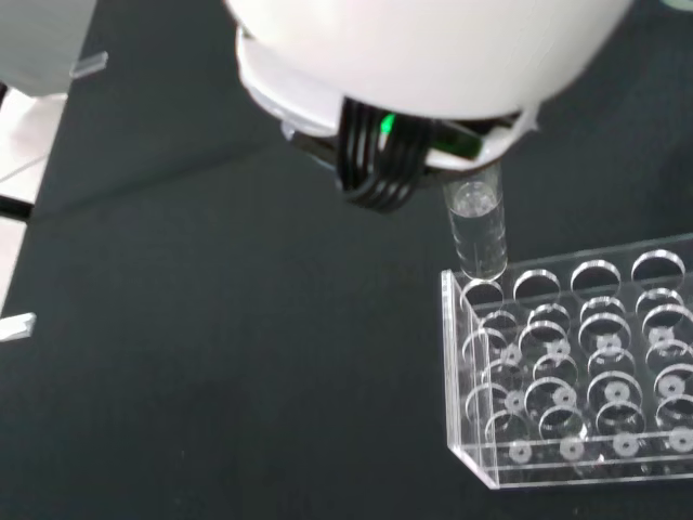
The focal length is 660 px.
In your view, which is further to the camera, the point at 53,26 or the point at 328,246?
the point at 53,26

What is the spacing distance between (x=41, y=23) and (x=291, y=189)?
3.350ft

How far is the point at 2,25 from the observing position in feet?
4.107

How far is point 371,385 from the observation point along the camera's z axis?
370 millimetres

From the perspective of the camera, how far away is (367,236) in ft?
1.382

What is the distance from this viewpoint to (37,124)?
2104 mm

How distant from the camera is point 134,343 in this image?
0.455m

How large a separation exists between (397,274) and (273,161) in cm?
14.9

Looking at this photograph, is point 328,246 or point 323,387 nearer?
point 323,387

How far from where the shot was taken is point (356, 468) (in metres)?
0.350

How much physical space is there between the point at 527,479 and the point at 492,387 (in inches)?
1.77

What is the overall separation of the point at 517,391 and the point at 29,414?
33.4 cm

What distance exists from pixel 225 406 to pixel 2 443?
17.7 cm

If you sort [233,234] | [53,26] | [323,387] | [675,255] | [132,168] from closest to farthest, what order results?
[675,255] < [323,387] < [233,234] < [132,168] < [53,26]

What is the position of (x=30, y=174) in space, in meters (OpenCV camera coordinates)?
(-0.949, -0.257, 1.988)

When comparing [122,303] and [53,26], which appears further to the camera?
[53,26]

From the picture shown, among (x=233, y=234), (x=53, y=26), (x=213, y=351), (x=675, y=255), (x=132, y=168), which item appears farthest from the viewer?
(x=53, y=26)

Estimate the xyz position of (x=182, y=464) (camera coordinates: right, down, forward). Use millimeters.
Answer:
(-99, 120, 393)

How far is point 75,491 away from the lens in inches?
16.31

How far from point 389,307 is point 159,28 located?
410 mm

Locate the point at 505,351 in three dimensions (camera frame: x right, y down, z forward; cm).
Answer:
(7.9, 4.6, 33.5)

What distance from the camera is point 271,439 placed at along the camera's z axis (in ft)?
1.241

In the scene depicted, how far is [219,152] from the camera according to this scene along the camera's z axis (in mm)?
518
